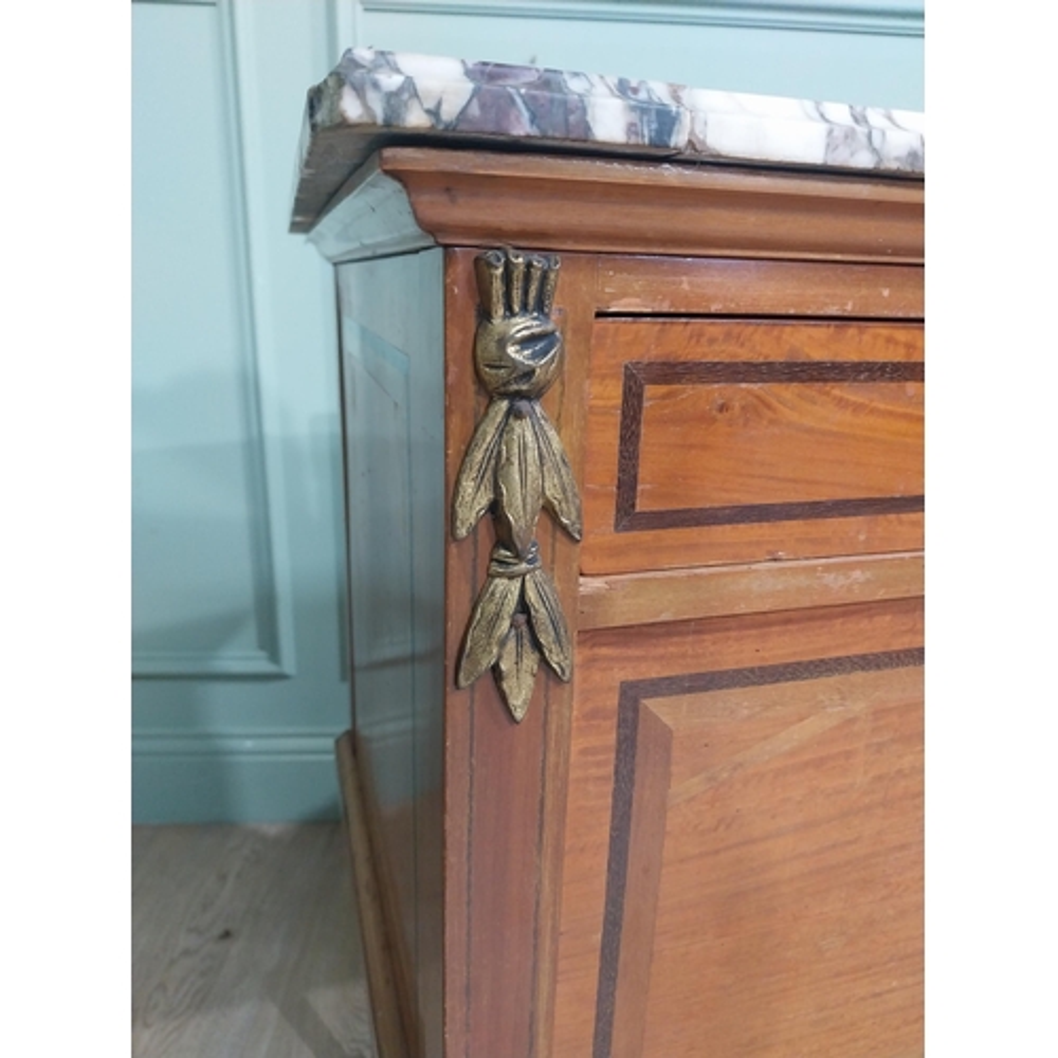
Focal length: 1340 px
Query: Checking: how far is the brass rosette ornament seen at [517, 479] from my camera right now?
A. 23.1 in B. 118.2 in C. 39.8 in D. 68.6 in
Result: A
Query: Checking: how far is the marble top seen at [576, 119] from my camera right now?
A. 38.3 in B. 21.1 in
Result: B
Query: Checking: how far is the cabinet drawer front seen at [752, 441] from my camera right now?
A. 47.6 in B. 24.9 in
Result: B
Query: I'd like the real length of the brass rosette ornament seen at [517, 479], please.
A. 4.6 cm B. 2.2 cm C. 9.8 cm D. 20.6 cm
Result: D
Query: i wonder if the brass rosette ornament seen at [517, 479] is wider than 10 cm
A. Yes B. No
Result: B
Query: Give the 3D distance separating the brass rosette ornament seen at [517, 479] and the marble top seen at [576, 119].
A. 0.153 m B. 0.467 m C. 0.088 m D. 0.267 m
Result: A
